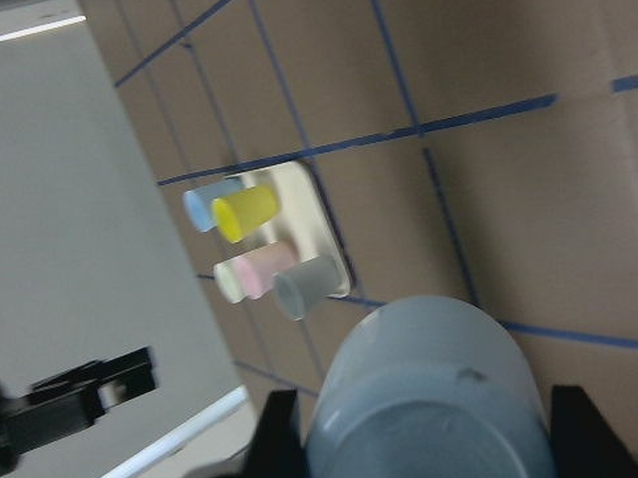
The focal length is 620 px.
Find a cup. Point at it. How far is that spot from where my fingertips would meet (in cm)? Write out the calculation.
Where the fingertips would meet: pixel (423, 417), depth ≈ 16.0 cm
Cup: pixel (306, 282), depth ≈ 88.4 cm
Ahead = object depth - fingertip depth = 88.4 - 16.0 = 72.4 cm
Right of the fingertips ≈ -11.5 cm
Down from the fingertips ≈ 6.7 cm
Distance = √(ahead² + right² + down²) = √(72.4² + (-11.5)² + 6.7²) = 73.6 cm
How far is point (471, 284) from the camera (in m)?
0.71
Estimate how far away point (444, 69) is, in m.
0.61
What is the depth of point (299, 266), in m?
0.91
